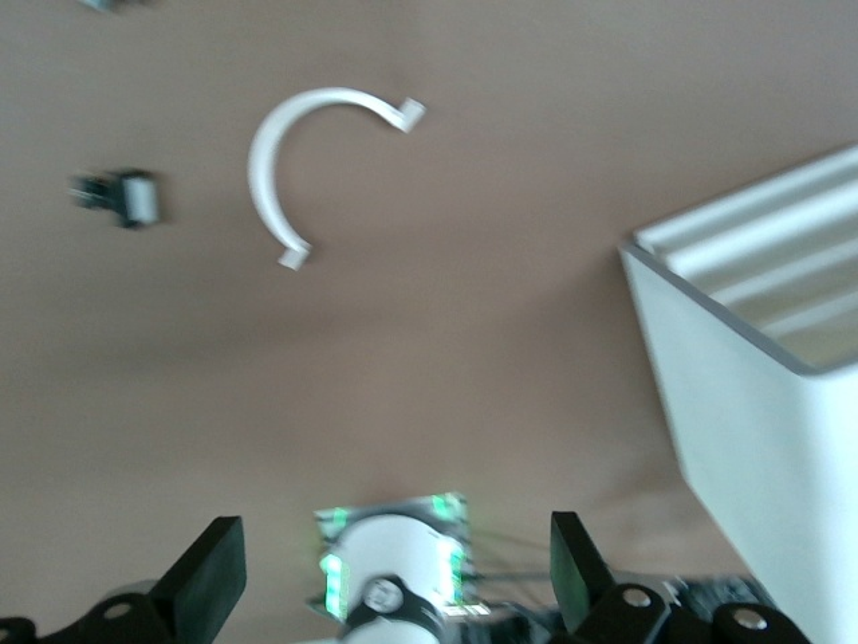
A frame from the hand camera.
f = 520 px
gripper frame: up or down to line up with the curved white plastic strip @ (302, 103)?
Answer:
Up
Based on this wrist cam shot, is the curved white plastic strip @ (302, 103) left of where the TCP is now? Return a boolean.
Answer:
True
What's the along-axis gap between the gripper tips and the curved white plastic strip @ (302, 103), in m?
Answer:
Approx. 0.324m
